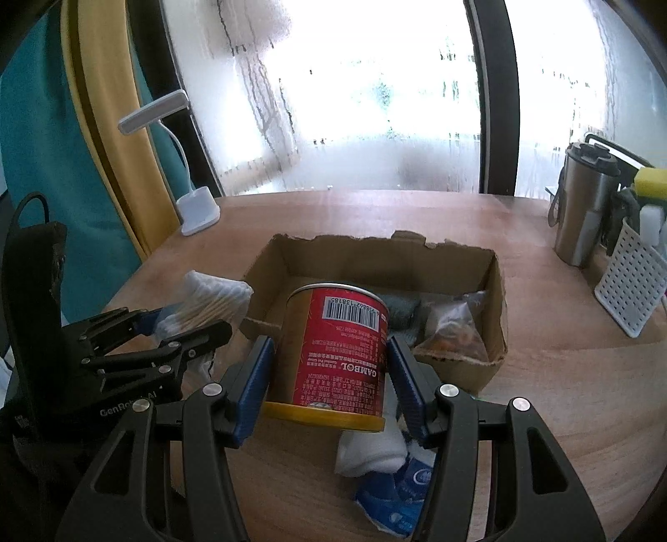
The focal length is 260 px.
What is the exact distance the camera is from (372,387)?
0.096m

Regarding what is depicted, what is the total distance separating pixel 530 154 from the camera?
355 mm

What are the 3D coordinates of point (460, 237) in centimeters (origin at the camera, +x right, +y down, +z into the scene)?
(19.7, -5.4, 35.1)

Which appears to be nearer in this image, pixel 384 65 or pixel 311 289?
pixel 311 289

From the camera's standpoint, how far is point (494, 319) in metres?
0.185

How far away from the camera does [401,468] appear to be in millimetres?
144

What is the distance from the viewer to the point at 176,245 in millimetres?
518

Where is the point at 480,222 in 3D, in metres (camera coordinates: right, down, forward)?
(0.248, -0.083, 0.368)

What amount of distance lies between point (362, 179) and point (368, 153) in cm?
7.0

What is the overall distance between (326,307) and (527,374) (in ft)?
0.728

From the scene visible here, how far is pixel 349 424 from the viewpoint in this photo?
8.3 centimetres

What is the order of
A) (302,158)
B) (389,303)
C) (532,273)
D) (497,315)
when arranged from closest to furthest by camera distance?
(497,315)
(389,303)
(532,273)
(302,158)

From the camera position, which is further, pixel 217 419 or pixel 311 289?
pixel 311 289

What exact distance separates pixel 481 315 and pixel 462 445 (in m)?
0.199

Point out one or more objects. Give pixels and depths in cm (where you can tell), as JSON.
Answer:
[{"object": "steel tumbler", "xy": [584, 209]}, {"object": "white rolled sock", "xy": [371, 450], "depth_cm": 14.6}, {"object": "box", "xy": [375, 254], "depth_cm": 27.4}, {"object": "grey cloth", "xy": [400, 309], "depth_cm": 22.9}, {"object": "white perforated basket", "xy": [630, 288]}, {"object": "wooden table", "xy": [563, 396]}]

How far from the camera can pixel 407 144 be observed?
48.6 centimetres

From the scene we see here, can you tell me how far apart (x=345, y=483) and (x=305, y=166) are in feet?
2.066

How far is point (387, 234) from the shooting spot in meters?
0.392
